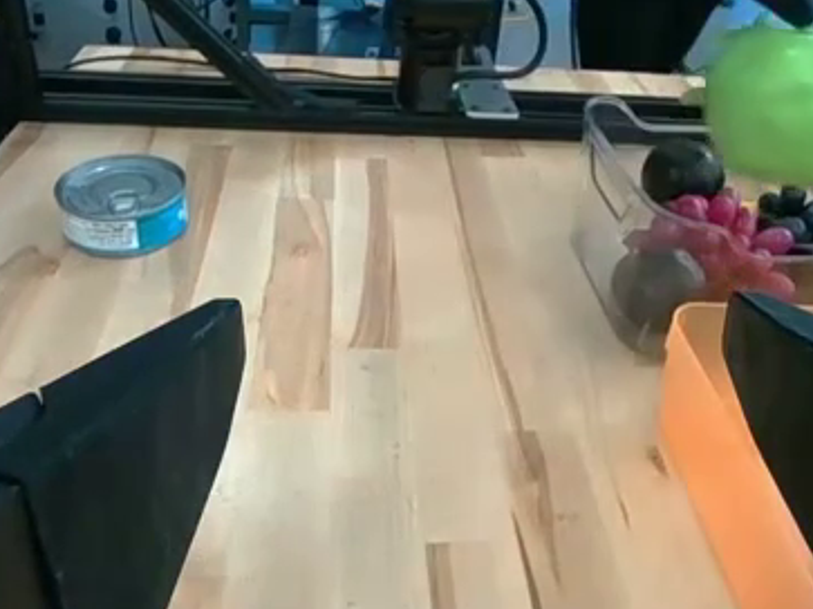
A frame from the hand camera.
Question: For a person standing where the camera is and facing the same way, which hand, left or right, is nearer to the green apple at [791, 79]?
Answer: Right

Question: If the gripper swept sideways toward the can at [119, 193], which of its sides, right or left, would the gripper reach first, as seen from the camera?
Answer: Right

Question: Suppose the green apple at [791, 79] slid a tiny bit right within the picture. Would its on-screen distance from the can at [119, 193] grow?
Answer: Yes

